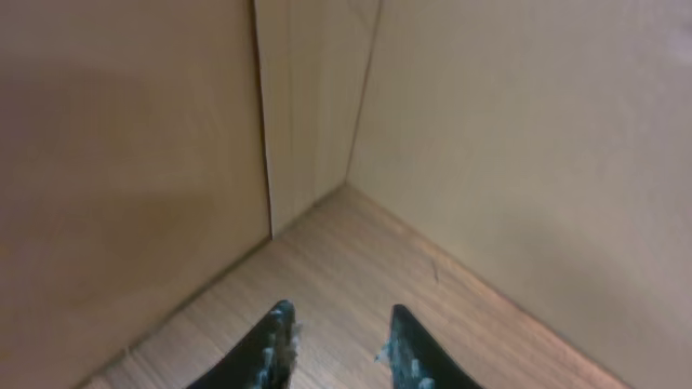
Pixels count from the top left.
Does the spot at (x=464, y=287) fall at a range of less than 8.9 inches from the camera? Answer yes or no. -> no
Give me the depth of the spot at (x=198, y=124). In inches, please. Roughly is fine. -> roughly 8 inches
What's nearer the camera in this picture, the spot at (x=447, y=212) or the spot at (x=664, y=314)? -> the spot at (x=664, y=314)
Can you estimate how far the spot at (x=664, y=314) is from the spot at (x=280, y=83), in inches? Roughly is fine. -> roughly 12 inches
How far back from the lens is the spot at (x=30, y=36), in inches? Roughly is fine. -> roughly 5 inches
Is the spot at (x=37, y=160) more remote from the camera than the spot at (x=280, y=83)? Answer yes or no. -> no
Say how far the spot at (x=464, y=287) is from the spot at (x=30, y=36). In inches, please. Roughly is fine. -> roughly 14 inches
